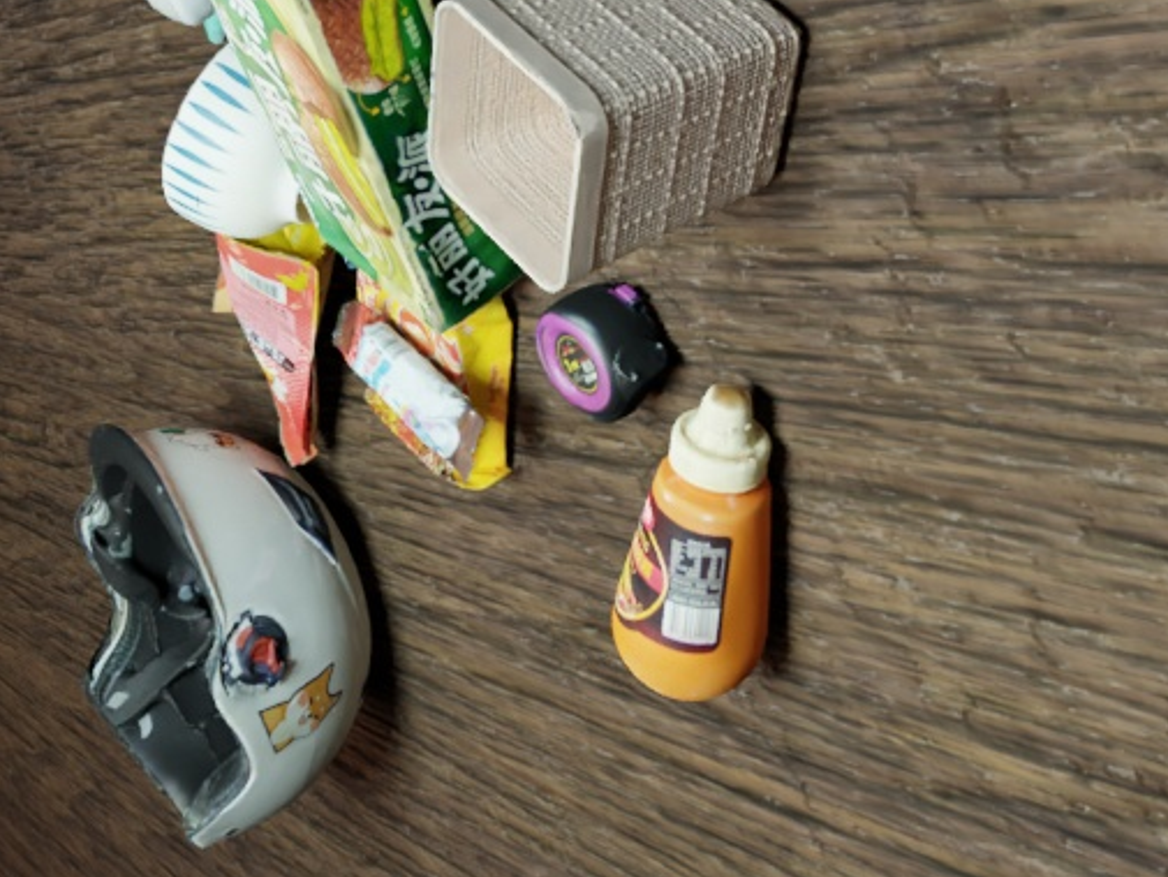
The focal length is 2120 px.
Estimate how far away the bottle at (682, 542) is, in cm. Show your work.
Edge pixels: (710, 387), (702, 702)
Real span ≈ 13.4 cm
Span in the image = sqrt((710 - 702)^2 + (702 - 387)^2) = 315 px
Depth = focal length * real span / span in the image = 2120 * 13.4 / 315 = 90.2 cm
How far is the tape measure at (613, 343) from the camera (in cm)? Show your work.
Edge pixels: (568, 293), (634, 407)
Real span ≈ 5.9 cm
Span in the image = sqrt((634 - 568)^2 + (407 - 293)^2) = 132 px
Depth = focal length * real span / span in the image = 2120 * 5.9 / 132 = 94.8 cm
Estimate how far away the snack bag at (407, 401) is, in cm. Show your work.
Edge pixels: (339, 319), (472, 459)
Real span ≈ 9.7 cm
Span in the image = sqrt((472 - 339)^2 + (459 - 319)^2) = 193 px
Depth = focal length * real span / span in the image = 2120 * 9.7 / 193 = 106.5 cm
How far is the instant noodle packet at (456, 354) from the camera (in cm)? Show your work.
Edge pixels: (492, 300), (491, 488)
Real span ≈ 9.7 cm
Span in the image = sqrt((492 - 491)^2 + (488 - 300)^2) = 188 px
Depth = focal length * real span / span in the image = 2120 * 9.7 / 188 = 109.4 cm
